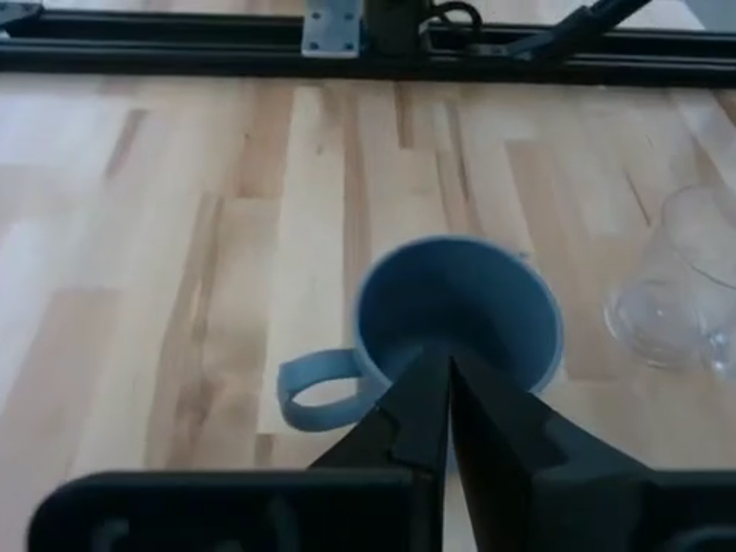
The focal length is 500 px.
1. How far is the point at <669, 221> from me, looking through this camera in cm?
About 35.3 cm from the camera.
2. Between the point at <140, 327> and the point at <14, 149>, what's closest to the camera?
the point at <140, 327>
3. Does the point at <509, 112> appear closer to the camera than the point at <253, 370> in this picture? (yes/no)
No.
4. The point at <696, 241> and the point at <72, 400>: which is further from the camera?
The point at <696, 241> sits farther back.
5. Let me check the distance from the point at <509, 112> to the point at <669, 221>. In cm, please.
Best guess: 16.1 cm.
